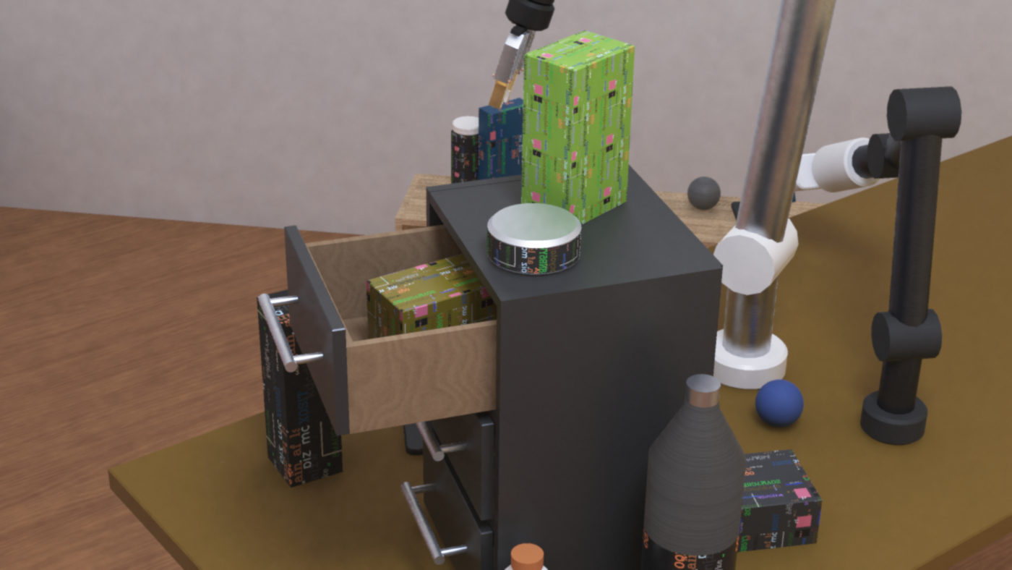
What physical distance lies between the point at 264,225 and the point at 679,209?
5.563 ft

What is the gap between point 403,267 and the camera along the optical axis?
5.294 feet

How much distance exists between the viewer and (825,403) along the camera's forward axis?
197.7 centimetres

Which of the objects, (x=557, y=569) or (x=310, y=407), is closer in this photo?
(x=557, y=569)

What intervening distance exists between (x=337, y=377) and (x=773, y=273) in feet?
2.254

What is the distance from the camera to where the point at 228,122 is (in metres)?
4.253

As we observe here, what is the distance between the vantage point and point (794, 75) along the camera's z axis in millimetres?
1811

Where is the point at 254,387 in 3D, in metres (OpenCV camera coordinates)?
(-0.569, 0.232, 3.686)

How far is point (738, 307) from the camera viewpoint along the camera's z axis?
1974 millimetres

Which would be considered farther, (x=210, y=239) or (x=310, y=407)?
(x=210, y=239)

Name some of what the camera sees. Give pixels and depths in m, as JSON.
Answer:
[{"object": "ball", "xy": [779, 403], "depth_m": 1.897}, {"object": "bottle", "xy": [694, 487], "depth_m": 1.434}]

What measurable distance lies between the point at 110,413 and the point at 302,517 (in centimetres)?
193.3

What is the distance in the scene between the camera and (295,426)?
5.834 feet

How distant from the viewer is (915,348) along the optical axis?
1.844m

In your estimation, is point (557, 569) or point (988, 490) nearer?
point (557, 569)

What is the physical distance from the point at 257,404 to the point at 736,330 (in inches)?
72.74

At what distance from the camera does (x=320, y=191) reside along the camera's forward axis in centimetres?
431.1

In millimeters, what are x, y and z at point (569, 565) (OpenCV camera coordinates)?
(62, 272, 1579)
